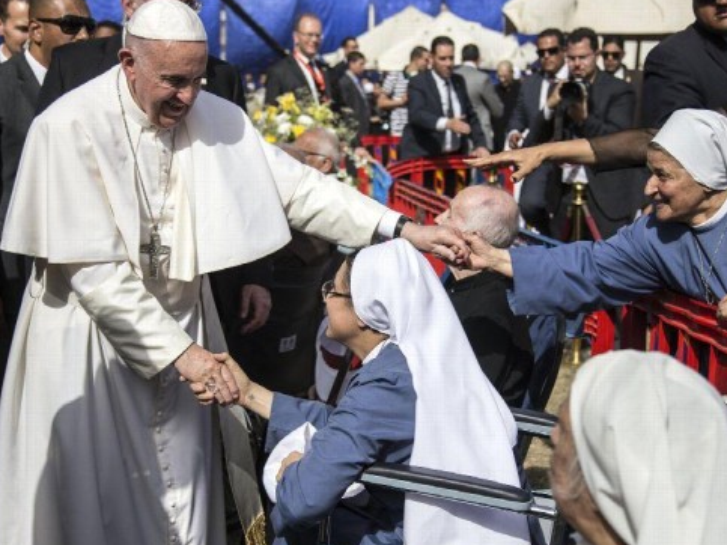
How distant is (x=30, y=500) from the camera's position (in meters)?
4.10

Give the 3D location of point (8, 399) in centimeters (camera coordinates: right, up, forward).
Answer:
(-117, -42, 414)

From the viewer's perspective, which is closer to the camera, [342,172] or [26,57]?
[26,57]

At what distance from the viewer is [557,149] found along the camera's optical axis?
471 cm

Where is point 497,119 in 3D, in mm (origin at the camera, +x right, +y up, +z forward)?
(1839, 2098, 17080)

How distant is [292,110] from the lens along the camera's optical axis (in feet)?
24.5

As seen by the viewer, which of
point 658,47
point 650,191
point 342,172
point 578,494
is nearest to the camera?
point 578,494

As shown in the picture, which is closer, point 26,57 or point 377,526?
point 377,526

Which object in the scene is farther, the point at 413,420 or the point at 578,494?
the point at 413,420

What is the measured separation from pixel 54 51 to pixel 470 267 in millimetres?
1927

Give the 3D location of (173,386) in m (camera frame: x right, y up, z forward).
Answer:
(-0.64, -0.38, 4.21)

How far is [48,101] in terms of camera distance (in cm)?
493

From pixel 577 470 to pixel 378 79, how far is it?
22.5 meters

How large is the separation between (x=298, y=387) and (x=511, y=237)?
144cm

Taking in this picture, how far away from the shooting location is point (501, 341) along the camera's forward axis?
4.29 metres

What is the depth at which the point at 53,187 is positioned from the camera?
12.8ft

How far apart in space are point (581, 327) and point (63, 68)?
341 centimetres

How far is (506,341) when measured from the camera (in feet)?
14.1

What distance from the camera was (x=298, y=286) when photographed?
17.8 ft

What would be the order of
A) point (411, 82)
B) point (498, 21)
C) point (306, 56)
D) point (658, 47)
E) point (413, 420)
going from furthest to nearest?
point (498, 21)
point (411, 82)
point (306, 56)
point (658, 47)
point (413, 420)

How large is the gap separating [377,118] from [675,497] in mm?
17878

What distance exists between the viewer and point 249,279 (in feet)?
15.8

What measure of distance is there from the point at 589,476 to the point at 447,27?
77.3 ft
